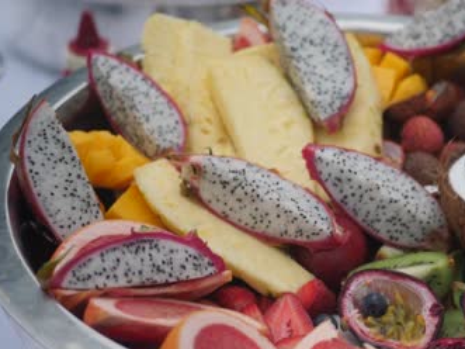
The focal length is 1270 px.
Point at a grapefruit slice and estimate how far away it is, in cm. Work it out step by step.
Location: (146, 317)
Endpoints: (83, 318), (264, 325)
Span in the image = sqrt((264 - 83)^2 + (325 - 318)^2) = 181 px
Real span: about 10.1 cm
Distance = focal length * real span / span in the image = 1270 * 10.1 / 181 = 70.9 cm
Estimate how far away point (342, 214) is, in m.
0.82
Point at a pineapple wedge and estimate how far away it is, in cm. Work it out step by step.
Location: (219, 234)
Endpoints: (135, 172), (297, 292)
Span in the image = sqrt((297 - 135)^2 + (292 - 172)^2) = 202 px
Real span: about 12.4 cm
Distance = focal length * real span / span in the image = 1270 * 12.4 / 202 = 78.0 cm
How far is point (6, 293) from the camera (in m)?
0.71
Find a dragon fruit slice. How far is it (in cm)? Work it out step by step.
Location: (136, 262)
Endpoints: (54, 272), (217, 255)
Span in the image = sqrt((217 - 54)^2 + (272 - 255)^2) = 164 px
Real span: about 9.3 cm
Distance = focal length * real span / span in the image = 1270 * 9.3 / 164 = 72.0 cm
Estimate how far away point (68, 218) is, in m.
0.78
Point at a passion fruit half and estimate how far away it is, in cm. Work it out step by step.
Location: (391, 311)
Endpoints: (343, 290), (437, 331)
Span in the image = sqrt((437 - 343)^2 + (331 - 290)^2) = 103 px
Real span: about 5.9 cm
Distance = focal length * real span / span in the image = 1270 * 5.9 / 103 = 72.7 cm
